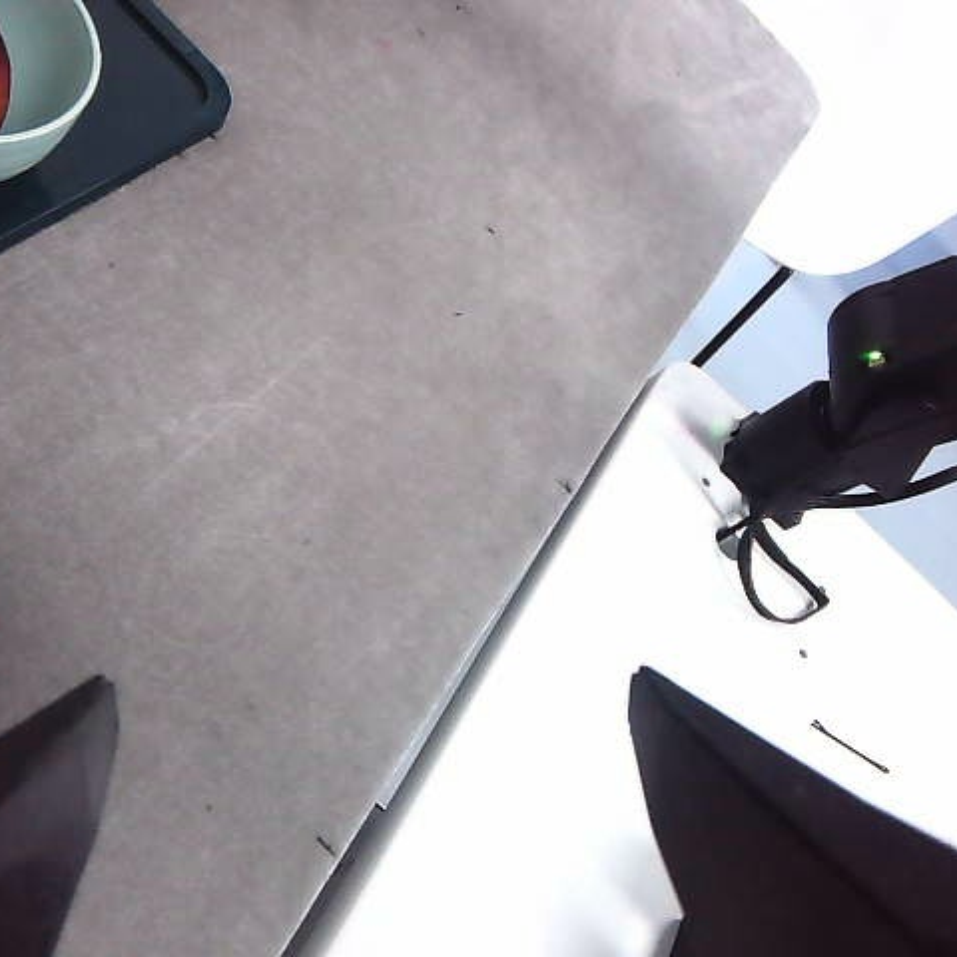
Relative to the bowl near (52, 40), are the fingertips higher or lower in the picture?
lower
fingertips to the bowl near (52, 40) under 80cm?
yes
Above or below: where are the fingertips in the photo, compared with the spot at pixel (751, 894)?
above
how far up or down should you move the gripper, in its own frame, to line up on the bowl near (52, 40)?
up: 10.9cm
